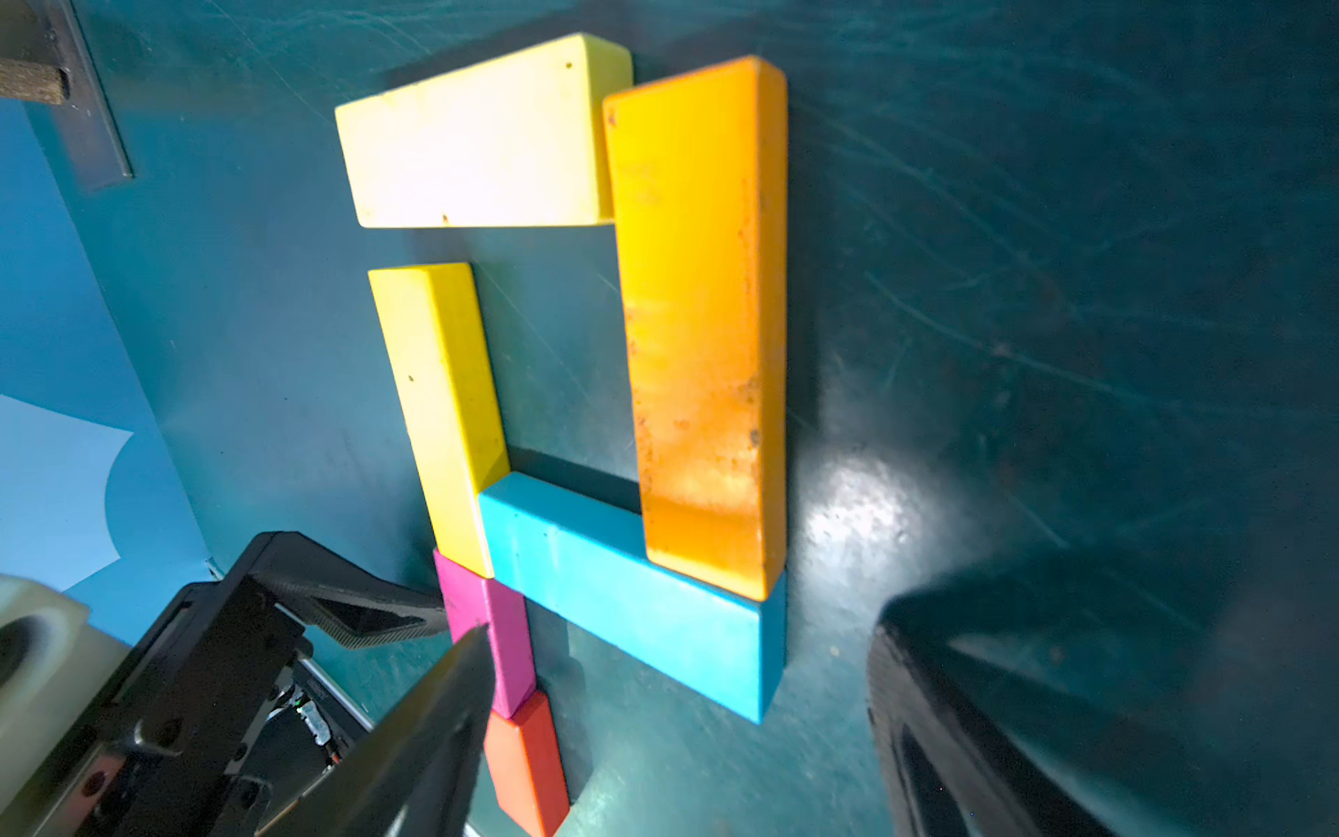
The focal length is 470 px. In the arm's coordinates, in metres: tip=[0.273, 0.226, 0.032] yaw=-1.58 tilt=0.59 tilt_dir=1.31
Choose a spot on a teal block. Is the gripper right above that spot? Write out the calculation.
Teal block: at (565, 545)
Where the gripper would land: (698, 633)
Offset right in the image ≈ -0.040 m
Offset up in the image ≈ 0.007 m
Image right, in the arm's axes = (cos(yaw), sin(yaw)) = (cos(-1.58), sin(-1.58)) = (-0.009, -1.000)
Image up, in the arm's axes = (-sin(yaw), cos(yaw)) = (1.000, -0.009)
Move = offset right × image right + offset up × image up = -0.040 × (-0.009, -1.000) + 0.007 × (1.000, -0.009) = (0.007, 0.040) m
Goal = tip + move = (0.273, 0.226) + (0.007, 0.040) = (0.280, 0.266) m
Length of the move = √(0.007² + 0.040²) = 0.041 m
Lined up (within 0.02 m)? 0.041 ≥ 0.02, so no
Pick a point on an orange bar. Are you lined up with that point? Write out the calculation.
Orange bar: at (694, 132)
Where the gripper would land: (698, 633)
Offset right in the image ≈ -0.003 m
Offset up in the image ≈ 0.093 m
Image right, in the arm's axes = (cos(yaw), sin(yaw)) = (cos(-1.58), sin(-1.58)) = (-0.009, -1.000)
Image up, in the arm's axes = (-sin(yaw), cos(yaw)) = (1.000, -0.009)
Move = offset right × image right + offset up × image up = -0.003 × (-0.009, -1.000) + 0.093 × (1.000, -0.009) = (0.093, 0.002) m
Goal = tip + move = (0.273, 0.226) + (0.093, 0.002) = (0.366, 0.228) m
Length of the move = √(0.093² + 0.002²) = 0.093 m
Lined up (within 0.02 m)? 0.093 ≥ 0.02, so no
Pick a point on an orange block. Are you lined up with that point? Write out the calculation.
Orange block: at (527, 777)
Where the gripper would land: (698, 633)
Offset right in the image ≈ -0.074 m
Offset up in the image ≈ -0.105 m
Image right, in the arm's axes = (cos(yaw), sin(yaw)) = (cos(-1.58), sin(-1.58)) = (-0.009, -1.000)
Image up, in the arm's axes = (-sin(yaw), cos(yaw)) = (1.000, -0.009)
Move = offset right × image right + offset up × image up = -0.074 × (-0.009, -1.000) + (-0.105) × (1.000, -0.009) = (-0.104, 0.075) m
Goal = tip + move = (0.273, 0.226) + (-0.104, 0.075) = (0.169, 0.301) m
Length of the move = √((-0.104)² + 0.075²) = 0.128 m
Lined up (within 0.02 m)? 0.128 ≥ 0.02, so no
